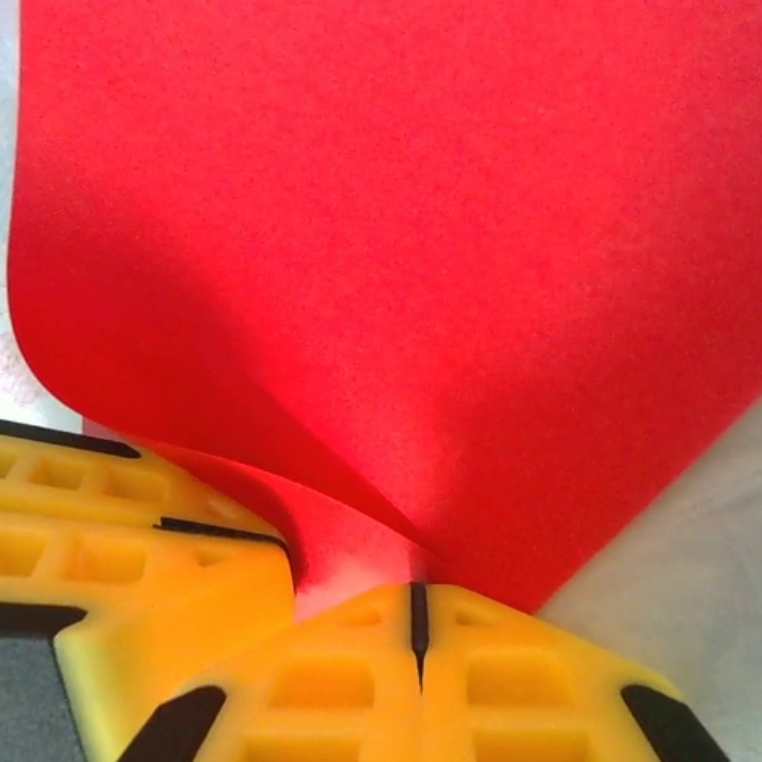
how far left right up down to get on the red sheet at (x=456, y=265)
0.3 centimeters right, 5.5 centimeters up
